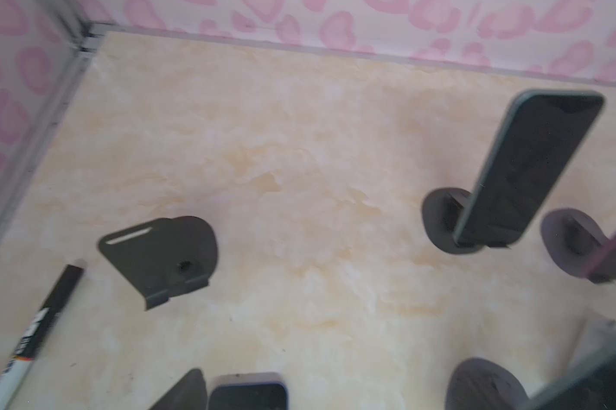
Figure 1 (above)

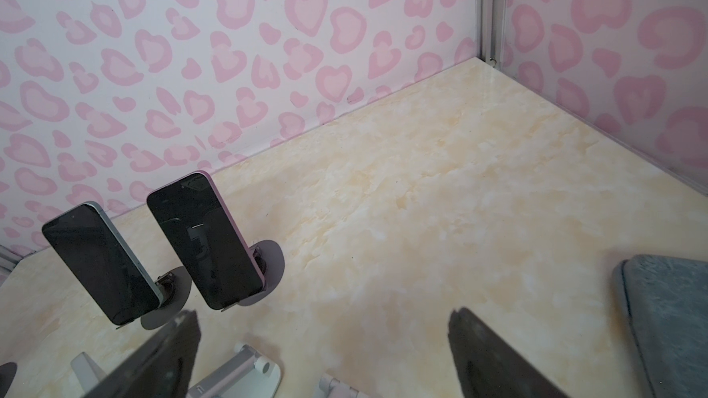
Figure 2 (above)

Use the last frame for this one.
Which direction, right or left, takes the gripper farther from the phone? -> Right
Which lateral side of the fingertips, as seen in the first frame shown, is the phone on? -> Right
